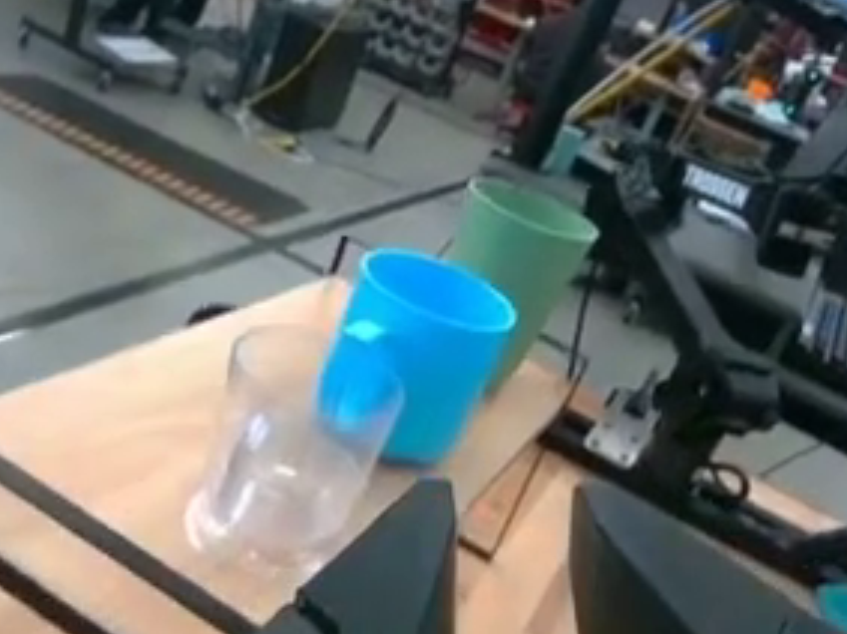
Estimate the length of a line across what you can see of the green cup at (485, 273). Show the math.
Physical size ≈ 7.2 cm
Endpoints: (449, 253), (551, 310)
Size in pixels = √((551 - 449)² + (310 - 253)²) = 117 px
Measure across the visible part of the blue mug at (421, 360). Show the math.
Physical size ≈ 8.1 cm
Endpoints: (343, 326), (483, 388)
Size in pixels = √((483 - 343)² + (388 - 326)²) = 153 px
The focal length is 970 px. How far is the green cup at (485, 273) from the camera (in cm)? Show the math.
Depth = focal length · physical size / size in pixels = 970 · 7.2 / 117 = 59.7 cm
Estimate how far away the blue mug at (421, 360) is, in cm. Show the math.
Depth = focal length · physical size / size in pixels = 970 · 8.1 / 153 = 51.4 cm
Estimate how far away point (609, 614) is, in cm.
8.6
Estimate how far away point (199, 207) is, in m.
3.346
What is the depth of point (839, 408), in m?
1.157
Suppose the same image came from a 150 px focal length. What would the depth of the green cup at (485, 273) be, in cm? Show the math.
Depth = focal length · physical size / size in pixels = 150 · 7.2 / 117 = 9.2 cm
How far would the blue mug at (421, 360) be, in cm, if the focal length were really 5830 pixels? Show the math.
Depth = focal length · physical size / size in pixels = 5830 · 8.1 / 153 = 308.6 cm
